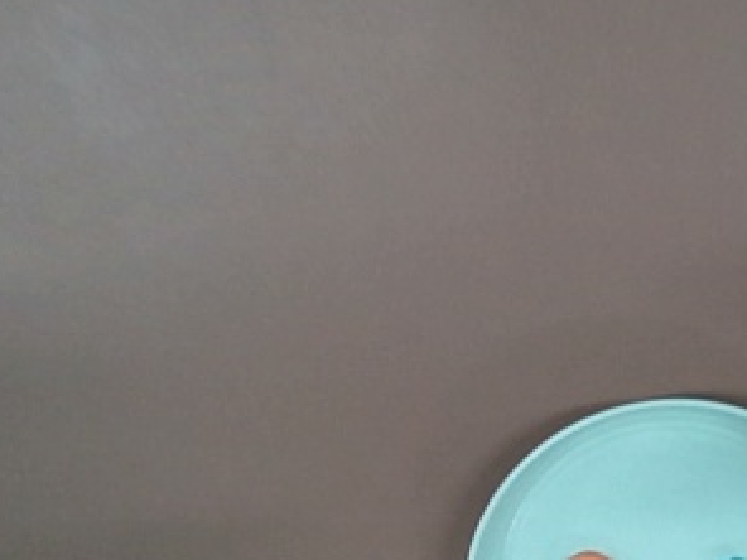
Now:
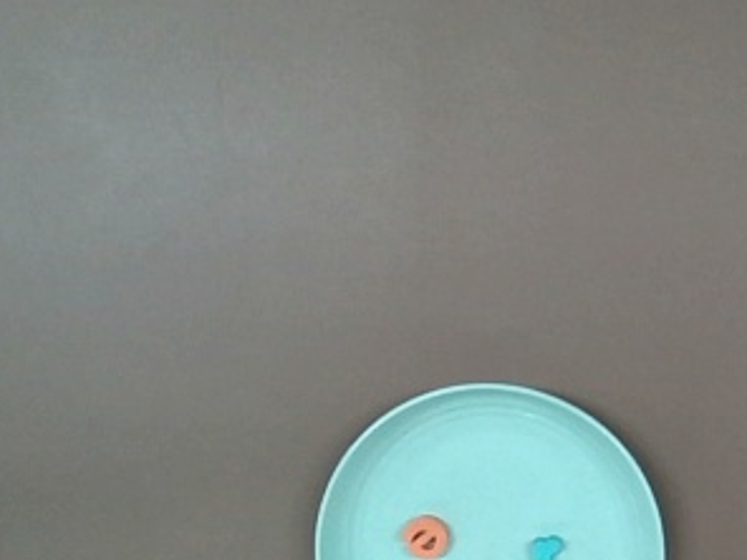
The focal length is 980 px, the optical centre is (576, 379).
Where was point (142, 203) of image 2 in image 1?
[194, 220]
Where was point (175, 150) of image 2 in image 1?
[226, 149]
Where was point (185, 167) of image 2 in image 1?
[242, 170]
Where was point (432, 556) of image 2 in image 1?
out of view
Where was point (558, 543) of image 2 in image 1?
out of view
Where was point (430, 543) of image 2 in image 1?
out of view
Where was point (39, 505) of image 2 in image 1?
out of view
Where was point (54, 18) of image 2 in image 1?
out of view
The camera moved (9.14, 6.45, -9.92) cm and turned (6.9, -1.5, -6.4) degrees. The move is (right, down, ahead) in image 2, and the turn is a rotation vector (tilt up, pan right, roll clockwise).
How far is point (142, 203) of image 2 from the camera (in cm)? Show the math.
Match in image 1: (194, 220)
Lens distortion: small
Corrected for the turn = (194, 220) rotated by (-6.9, 1.5, 6.4) degrees = (242, 301)
Shift in x = 242 - 142 = 100 px
Pixels from centre = 242 - 576 = -334 px
Depth = (focal length * move right - pixels from centre * move ahead) / shift = (980 * 9.14 - (-334) * (-9.92)) / 100 = (8957.2 - 3313.28) / 100 = 5643.92 / 100 = 56.4 cm
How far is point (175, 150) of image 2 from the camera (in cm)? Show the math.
Match in image 1: (226, 149)
Lens distortion: small
Corrected for the turn = (226, 149) rotated by (-6.9, 1.5, 6.4) degrees = (283, 237)
Shift in x = 283 - 175 = 108 px
Pixels from centre = 283 - 576 = -293 px
Depth = (focal length * move right - pixels from centre * move ahead) / shift = (980 * 9.14 - (-293) * (-9.92)) / 108 = (8957.2 - 2906.56) / 108 = 6050.64 / 108 = 56.0 cm
